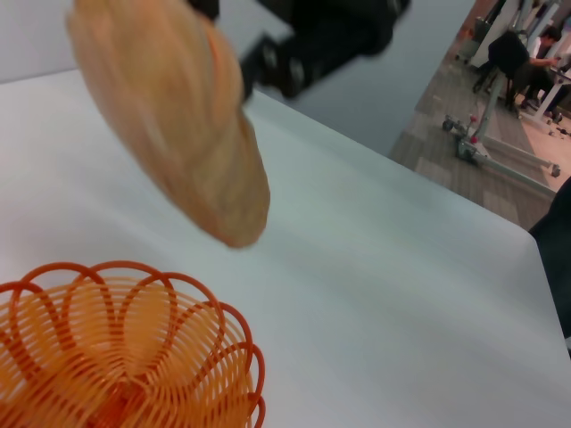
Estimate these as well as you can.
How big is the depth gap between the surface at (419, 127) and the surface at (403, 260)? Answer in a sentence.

It's 343.3 cm deeper.

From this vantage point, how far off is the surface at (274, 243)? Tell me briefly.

Roughly 45.3 cm from the viewpoint.

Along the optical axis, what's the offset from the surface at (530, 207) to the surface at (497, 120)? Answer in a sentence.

The gap is 146.0 cm.

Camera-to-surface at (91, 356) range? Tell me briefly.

26.9 cm from the camera.

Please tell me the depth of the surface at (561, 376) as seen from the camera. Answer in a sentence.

I'd estimate 45.8 cm.

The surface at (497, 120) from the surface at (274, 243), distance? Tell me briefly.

approx 490.6 cm

